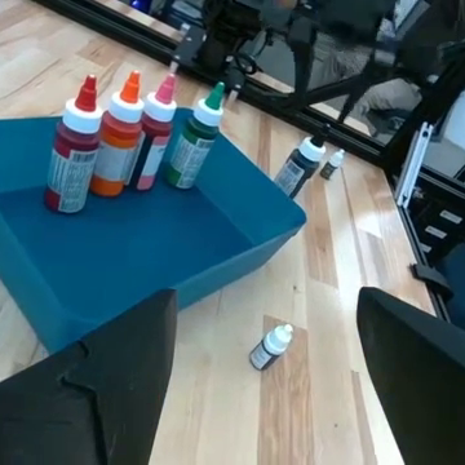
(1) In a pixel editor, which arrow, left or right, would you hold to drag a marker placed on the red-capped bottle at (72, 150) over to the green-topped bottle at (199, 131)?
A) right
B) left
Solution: A
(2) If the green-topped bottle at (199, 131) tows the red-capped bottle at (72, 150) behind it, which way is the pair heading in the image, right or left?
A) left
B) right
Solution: B
